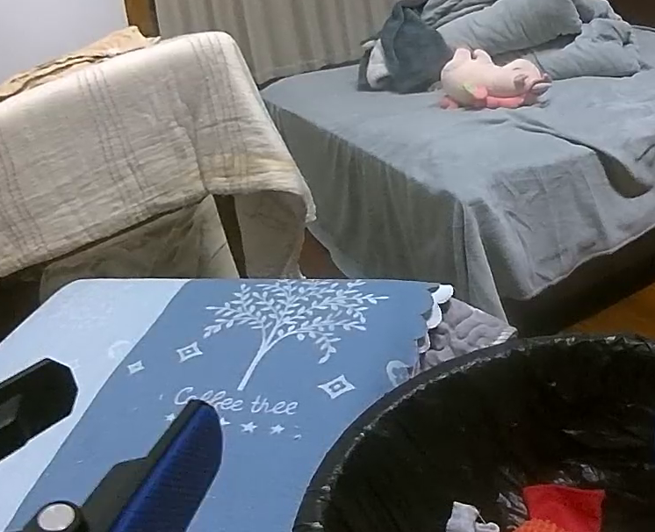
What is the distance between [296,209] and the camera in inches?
35.61

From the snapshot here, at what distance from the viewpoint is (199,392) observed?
0.50m

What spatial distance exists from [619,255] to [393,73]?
1009 millimetres

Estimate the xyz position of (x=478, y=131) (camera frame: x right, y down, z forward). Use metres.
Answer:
(0.323, -0.295, 1.119)

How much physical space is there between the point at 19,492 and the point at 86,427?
0.10 m

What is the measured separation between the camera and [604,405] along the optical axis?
40.6 centimetres

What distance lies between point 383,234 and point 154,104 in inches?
27.71

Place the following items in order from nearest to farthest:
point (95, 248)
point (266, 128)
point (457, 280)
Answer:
1. point (266, 128)
2. point (457, 280)
3. point (95, 248)

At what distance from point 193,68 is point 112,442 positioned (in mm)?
609

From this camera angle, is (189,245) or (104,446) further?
(189,245)

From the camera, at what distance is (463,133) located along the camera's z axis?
1109mm

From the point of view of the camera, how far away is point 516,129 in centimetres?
110.0

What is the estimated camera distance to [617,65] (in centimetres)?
145.4

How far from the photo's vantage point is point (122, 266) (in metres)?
2.06

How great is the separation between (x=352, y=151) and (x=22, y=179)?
850 millimetres

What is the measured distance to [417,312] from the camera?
55.0 cm

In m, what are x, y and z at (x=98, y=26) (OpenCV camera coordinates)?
(-1.225, -1.177, 2.397)

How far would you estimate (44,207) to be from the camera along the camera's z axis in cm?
83.1

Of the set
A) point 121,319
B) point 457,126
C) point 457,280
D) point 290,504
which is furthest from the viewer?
point 457,126

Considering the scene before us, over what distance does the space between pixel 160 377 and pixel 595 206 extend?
93.8cm

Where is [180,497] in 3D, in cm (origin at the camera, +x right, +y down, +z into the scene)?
(-3.2, 4.6, 10.1)

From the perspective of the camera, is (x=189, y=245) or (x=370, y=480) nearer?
(x=370, y=480)

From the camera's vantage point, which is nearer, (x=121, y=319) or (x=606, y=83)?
(x=121, y=319)
